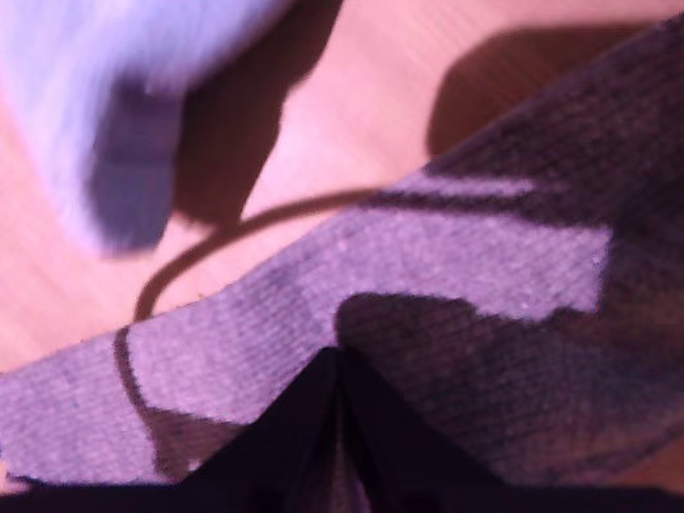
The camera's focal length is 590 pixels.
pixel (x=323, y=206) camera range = 0.125 m.
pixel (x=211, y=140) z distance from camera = 0.125 m.
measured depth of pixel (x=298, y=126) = 0.122 m.
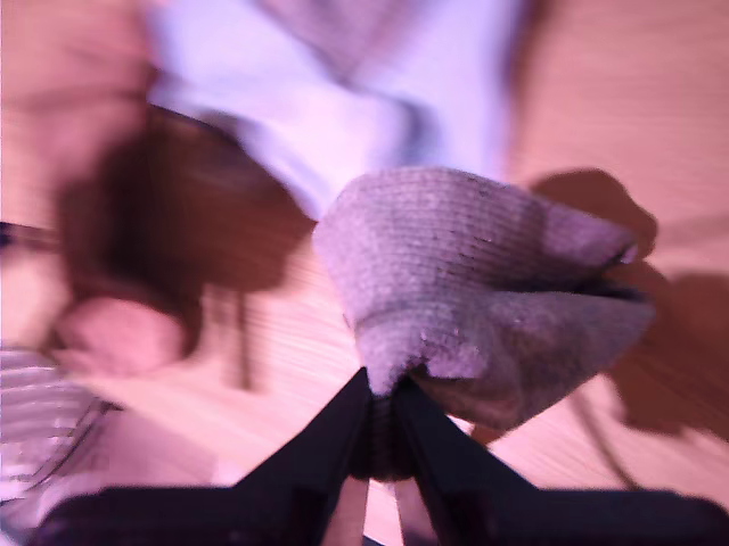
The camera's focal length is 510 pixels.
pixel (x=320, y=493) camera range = 0.073 m.
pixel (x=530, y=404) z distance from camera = 0.153 m.
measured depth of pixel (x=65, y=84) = 0.326 m.
